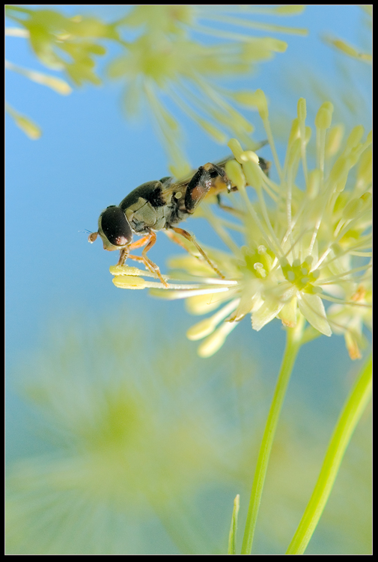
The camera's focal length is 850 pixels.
Query: Taking depth into account, what's the distance between the fly located at (162, 211) and the green stem located at (270, 431)? Tell me briefly.
Result: About 1.2 centimetres apart.
